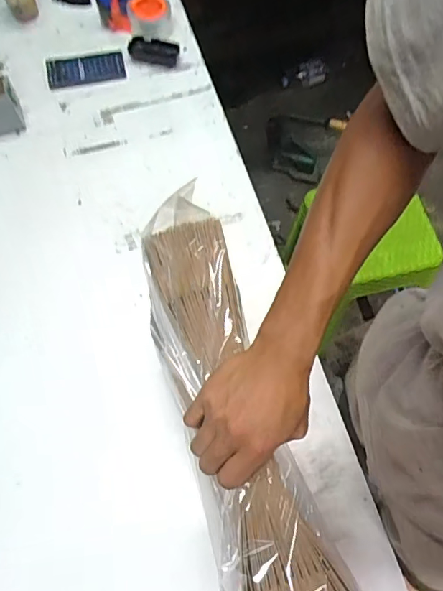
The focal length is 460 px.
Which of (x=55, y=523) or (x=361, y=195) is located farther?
(x=55, y=523)

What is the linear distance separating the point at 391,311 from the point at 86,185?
64.6 cm

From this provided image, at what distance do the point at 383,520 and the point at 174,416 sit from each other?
1.264 feet

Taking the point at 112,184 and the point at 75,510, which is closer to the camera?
the point at 75,510

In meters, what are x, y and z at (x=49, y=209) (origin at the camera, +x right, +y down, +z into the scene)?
(-0.325, -0.156, 0.937)

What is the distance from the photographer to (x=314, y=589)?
33.7 centimetres

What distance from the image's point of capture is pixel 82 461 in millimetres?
759

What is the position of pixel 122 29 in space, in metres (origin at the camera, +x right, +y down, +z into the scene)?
(-0.217, -0.581, 1.146)

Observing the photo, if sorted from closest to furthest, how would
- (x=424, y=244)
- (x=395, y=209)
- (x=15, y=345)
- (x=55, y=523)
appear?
(x=395, y=209) → (x=55, y=523) → (x=15, y=345) → (x=424, y=244)

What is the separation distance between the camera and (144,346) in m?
0.822

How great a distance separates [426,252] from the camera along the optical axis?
1.084 m

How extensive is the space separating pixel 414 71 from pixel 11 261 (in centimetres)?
78.2

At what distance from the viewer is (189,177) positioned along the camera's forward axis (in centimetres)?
96.2

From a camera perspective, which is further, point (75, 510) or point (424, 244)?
point (424, 244)

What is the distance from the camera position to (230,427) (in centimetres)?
37.8

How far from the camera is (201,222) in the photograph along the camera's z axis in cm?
50.6

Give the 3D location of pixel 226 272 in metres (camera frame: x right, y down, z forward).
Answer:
(0.006, -0.020, 0.477)

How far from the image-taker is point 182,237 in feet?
1.618

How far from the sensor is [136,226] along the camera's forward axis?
92.3 centimetres

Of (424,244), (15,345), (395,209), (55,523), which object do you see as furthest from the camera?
(424,244)

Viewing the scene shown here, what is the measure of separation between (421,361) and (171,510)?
19.49 inches

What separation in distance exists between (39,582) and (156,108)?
35.96 inches

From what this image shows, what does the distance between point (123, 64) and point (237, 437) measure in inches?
37.68
